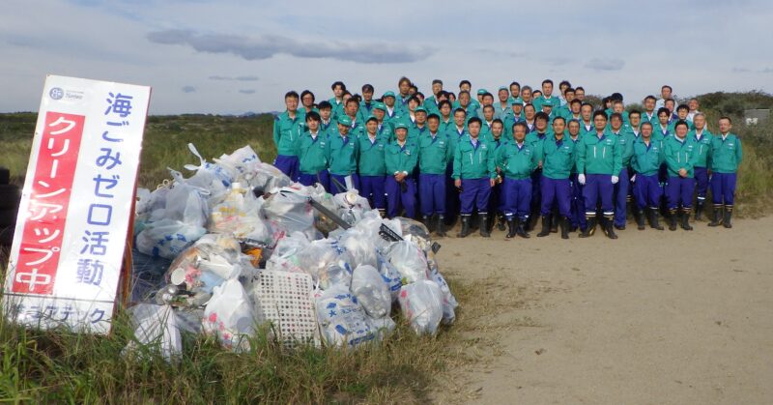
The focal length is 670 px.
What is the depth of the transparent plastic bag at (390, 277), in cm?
552.0
